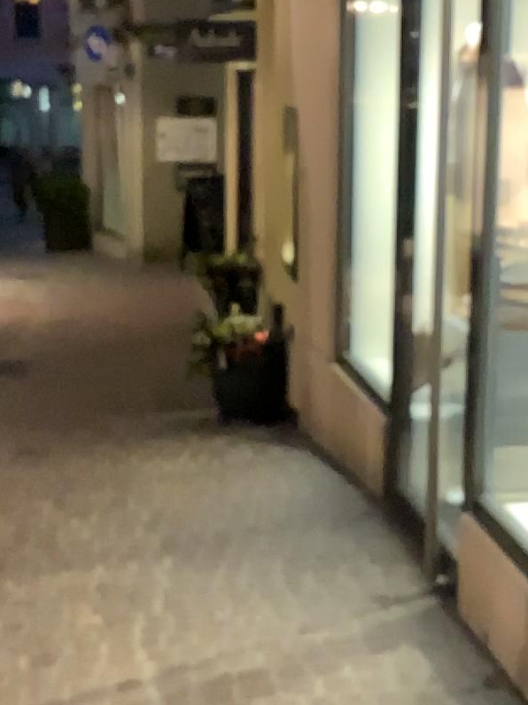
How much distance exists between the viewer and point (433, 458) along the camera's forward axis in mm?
4405

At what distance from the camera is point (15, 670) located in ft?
12.6

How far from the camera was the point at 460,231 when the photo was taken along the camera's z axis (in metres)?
4.21

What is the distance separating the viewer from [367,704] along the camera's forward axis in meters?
3.57

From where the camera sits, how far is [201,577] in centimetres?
458

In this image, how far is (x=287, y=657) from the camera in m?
3.88
